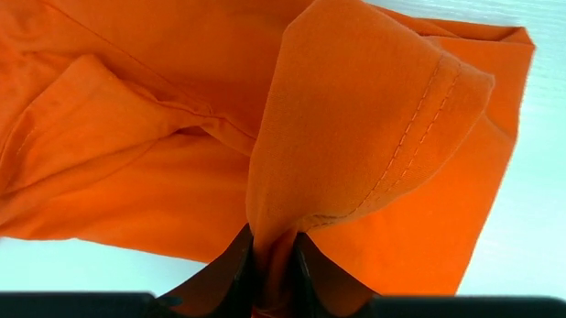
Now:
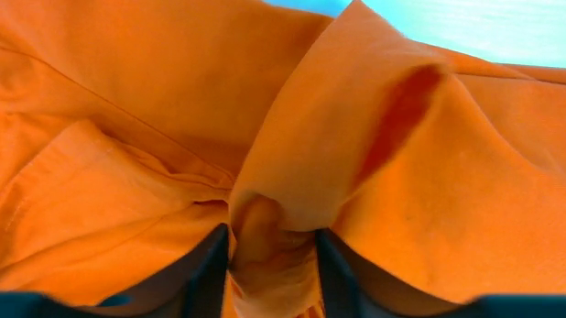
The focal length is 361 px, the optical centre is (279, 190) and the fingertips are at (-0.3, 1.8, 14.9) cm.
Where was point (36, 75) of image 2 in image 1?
[48, 19]
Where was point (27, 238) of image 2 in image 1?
[34, 165]
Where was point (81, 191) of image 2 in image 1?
[84, 121]
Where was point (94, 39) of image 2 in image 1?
out of view
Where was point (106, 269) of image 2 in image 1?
[102, 195]
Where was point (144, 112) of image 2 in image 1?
[138, 52]
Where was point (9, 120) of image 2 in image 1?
[23, 58]
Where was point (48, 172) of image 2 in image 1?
[56, 104]
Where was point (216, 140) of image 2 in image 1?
[196, 76]
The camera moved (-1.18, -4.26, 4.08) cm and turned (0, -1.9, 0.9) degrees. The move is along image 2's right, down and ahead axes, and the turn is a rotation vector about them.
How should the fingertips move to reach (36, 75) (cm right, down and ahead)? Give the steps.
Match in image 1: (48, 19)
Lens distortion: small
With the camera's turn undone = (48, 19) rotated by (0, 1.9, -0.9) degrees = (62, 26)
Shift in y = 26 - 75 = -49 px
Pixels from centre = 26 - 190 = -164 px
Depth = (focal length * move down - pixels from centre * move ahead) / shift = (361 * (-4.26) - (-164) * 4.08) / (-49) = (-1537.86 - (-669.12)) / (-49) = -868.74 / (-49) = 17.7 cm
Right of the camera ≈ -12.1 cm
Down from the camera ≈ -5.8 cm
From the fingertips = (right, down, depth) - fingertips = (-12.1, -5.8, 17.7) - (-0.3, 1.8, 14.9) = (-11.8, -7.6, 2.8) cm
Between the fingers? no
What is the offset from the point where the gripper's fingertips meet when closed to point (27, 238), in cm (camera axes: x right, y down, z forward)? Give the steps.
Match in image 1: (34, 165)
Lens distortion: small
With the camera's turn undone = (34, 165) rotated by (0, 1.9, -0.9) degrees = (51, 169)
Shift in y = 169 - 238 = -69 px
Pixels from centre = 169 - 190 = -21 px
Depth = (focal length * move down - pixels from centre * move ahead) / shift = (361 * (-4.26) - (-21) * 4.08) / (-69) = (-1537.86 - (-85.68)) / (-69) = -1452.18 / (-69) = 21.0 cm
Right of the camera ≈ -14.9 cm
Down from the camera ≈ 2.8 cm
From the fingertips = (right, down, depth) - fingertips = (-14.9, 2.8, 21.0) - (-0.3, 1.8, 14.9) = (-14.6, 1.0, 6.1) cm
Between the fingers? no
